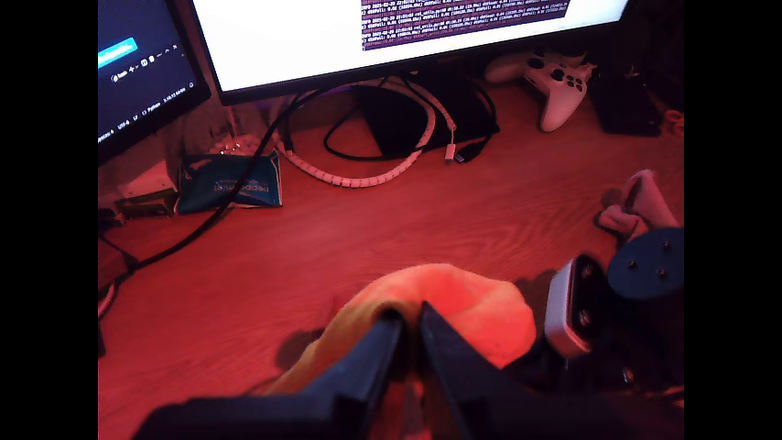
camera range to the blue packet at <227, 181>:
48.4 centimetres
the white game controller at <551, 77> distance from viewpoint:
61.9 centimetres
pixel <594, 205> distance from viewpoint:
54.8 centimetres
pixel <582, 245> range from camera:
51.1 centimetres
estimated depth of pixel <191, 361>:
40.1 centimetres
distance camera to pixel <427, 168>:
56.3 centimetres
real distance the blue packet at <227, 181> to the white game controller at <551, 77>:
47.9 centimetres
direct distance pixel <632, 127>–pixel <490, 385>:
65.4 centimetres
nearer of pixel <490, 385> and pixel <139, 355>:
pixel <490, 385>
